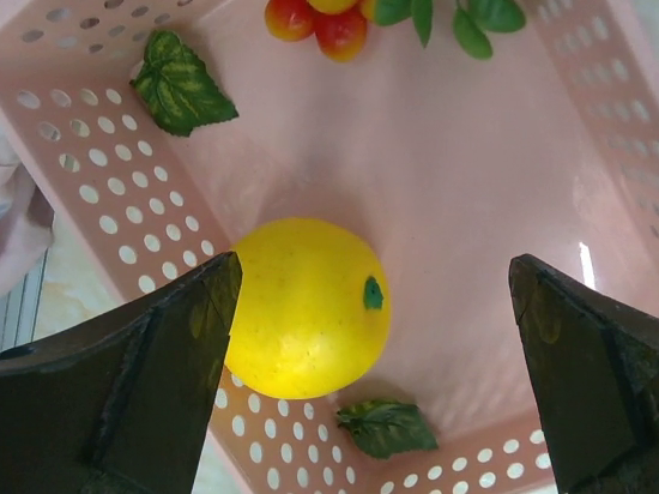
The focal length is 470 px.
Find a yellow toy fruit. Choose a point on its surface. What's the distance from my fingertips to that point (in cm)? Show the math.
Where the fingertips would meet: pixel (375, 267), depth: about 14.9 cm
Yellow toy fruit: pixel (312, 319), depth: about 18.1 cm
Forward = object depth - fingertip depth = 18.1 - 14.9 = 3.2 cm
Right of the fingertips: about -2.4 cm
Down from the fingertips: about 2.4 cm
Total distance = sqrt(forward^2 + right^2 + down^2) = sqrt(3.2^2 + (-2.4)^2 + 2.4^2) = 4.7 cm
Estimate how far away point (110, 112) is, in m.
0.227
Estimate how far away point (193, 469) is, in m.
0.114
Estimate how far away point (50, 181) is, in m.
0.184
